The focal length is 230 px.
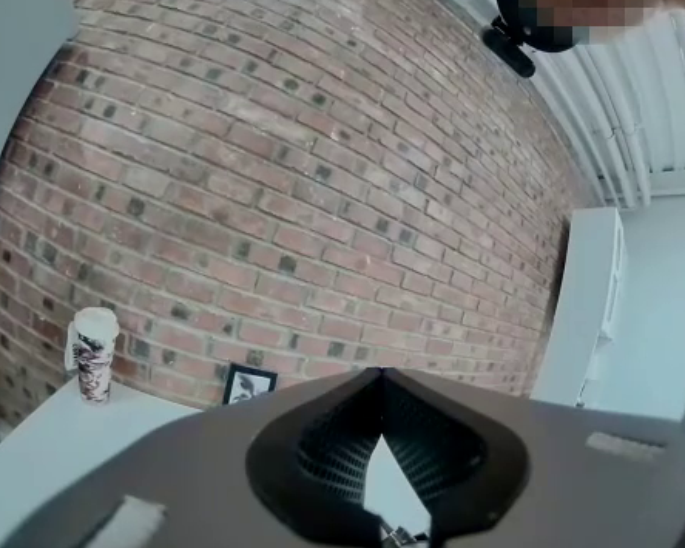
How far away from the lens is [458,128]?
0.649 m

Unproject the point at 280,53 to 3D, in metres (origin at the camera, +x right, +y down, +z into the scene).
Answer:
(-0.177, -0.547, 0.445)

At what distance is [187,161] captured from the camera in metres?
0.430

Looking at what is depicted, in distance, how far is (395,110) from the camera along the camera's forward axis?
0.567 m

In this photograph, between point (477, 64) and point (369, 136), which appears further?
point (477, 64)

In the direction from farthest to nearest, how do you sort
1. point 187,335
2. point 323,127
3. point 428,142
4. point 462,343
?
point 462,343 > point 428,142 > point 323,127 > point 187,335

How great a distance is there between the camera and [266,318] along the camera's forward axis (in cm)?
52.9

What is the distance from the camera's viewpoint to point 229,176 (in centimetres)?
46.5

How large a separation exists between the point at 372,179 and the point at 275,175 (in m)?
0.242

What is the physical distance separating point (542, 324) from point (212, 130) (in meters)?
1.577

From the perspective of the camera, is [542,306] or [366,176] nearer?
[366,176]

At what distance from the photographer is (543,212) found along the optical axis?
2.894 ft

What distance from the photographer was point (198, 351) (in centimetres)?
48.6

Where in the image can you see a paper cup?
(93, 352)

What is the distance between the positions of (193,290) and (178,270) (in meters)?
0.053

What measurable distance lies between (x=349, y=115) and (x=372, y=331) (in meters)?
0.577

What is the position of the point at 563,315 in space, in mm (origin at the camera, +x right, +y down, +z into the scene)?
(1090, 232, 862)

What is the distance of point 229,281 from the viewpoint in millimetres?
494
